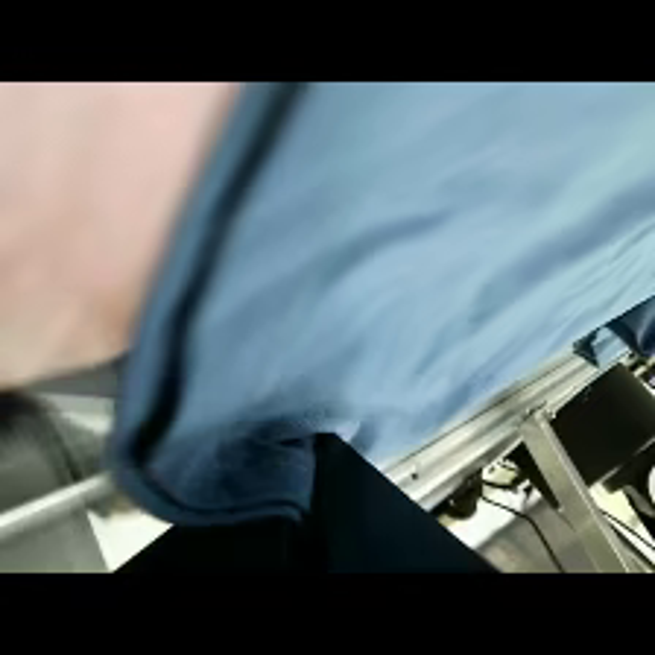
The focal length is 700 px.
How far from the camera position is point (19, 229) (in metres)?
0.119

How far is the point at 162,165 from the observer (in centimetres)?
12.7

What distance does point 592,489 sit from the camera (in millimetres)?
621

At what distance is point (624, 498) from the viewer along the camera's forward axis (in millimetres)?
644

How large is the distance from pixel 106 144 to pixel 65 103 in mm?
11

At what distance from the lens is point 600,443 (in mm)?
614

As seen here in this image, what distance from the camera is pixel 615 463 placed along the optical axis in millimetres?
605

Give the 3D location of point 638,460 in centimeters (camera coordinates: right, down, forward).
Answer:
(28.6, 10.5, 60.2)

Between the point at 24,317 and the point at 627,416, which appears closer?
the point at 24,317

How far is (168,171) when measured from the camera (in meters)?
0.128

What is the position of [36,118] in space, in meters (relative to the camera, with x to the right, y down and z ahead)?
(-0.039, -0.032, 0.103)

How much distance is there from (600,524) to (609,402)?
0.194 m

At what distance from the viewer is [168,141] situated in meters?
0.123

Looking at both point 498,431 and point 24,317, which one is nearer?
point 24,317

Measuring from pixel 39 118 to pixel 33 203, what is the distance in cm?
1.7

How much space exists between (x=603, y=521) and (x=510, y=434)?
0.083 metres

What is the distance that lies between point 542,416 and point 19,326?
0.430 m

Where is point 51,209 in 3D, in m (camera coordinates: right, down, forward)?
(-0.043, -0.022, 0.119)

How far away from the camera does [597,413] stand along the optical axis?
24.39 inches

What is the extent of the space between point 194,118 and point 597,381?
1.893 feet
